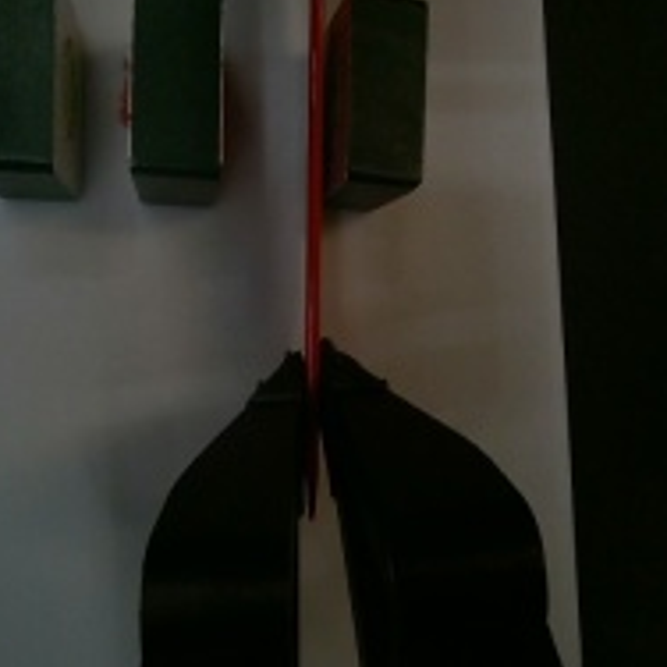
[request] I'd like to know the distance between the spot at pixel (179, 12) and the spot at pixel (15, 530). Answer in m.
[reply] Around 0.108 meters.
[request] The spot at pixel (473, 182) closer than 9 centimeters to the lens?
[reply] No.
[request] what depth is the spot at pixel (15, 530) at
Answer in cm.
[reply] Around 14.1 centimeters.
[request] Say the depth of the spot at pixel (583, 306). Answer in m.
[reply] Around 0.178 meters.
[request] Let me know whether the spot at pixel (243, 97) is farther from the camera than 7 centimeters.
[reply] Yes.
